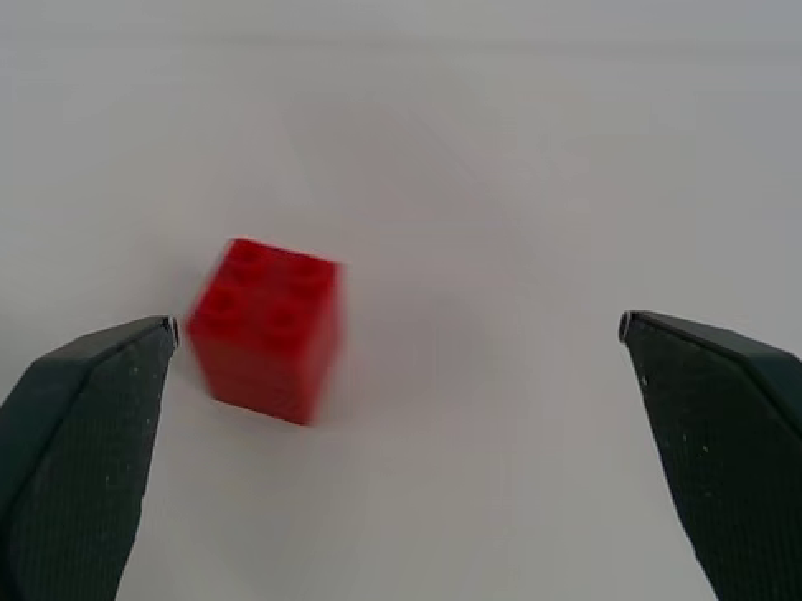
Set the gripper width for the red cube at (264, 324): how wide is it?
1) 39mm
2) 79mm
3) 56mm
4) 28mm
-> 1) 39mm
